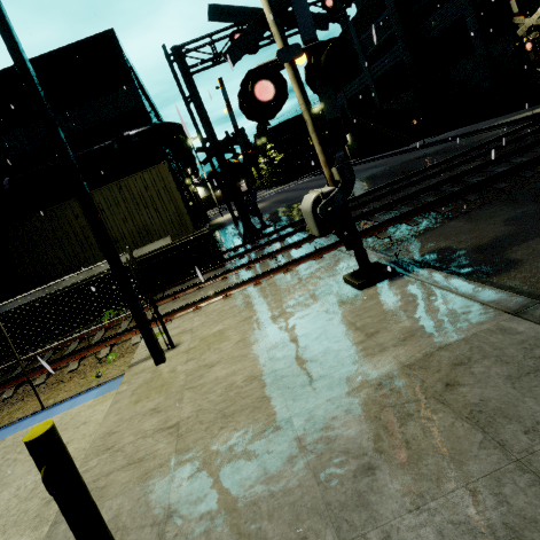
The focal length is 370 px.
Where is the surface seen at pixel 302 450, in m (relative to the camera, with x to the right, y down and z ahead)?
(0.26, 1.52, 3.32)

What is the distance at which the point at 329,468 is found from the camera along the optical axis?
9.94 ft

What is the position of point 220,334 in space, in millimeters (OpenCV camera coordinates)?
(-911, 1127, 6689)

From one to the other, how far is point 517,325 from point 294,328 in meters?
2.83

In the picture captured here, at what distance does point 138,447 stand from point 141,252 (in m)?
9.00

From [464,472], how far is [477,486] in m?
0.11

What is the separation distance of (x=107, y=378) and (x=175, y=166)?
21.0 metres

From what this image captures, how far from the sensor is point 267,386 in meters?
4.46

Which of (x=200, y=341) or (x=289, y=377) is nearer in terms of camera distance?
(x=289, y=377)

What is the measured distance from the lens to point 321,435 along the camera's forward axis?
340 cm

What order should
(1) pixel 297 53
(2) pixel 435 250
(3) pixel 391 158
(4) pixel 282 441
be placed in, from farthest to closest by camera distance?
1. (3) pixel 391 158
2. (2) pixel 435 250
3. (1) pixel 297 53
4. (4) pixel 282 441

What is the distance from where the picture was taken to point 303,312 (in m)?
6.19

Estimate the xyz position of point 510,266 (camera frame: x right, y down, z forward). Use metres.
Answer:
(3.48, -0.08, 5.60)

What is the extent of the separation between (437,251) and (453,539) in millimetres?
5760

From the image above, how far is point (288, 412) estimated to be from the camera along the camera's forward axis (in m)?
3.87

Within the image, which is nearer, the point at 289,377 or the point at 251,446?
the point at 251,446

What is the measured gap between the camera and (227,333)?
6.61 m

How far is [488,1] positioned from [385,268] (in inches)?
1121

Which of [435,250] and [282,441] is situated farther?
[435,250]

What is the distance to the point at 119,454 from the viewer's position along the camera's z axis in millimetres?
4278

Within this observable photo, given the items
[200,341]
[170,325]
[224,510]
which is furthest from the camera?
[170,325]

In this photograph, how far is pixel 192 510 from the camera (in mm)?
3134

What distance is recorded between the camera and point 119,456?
4.24 metres
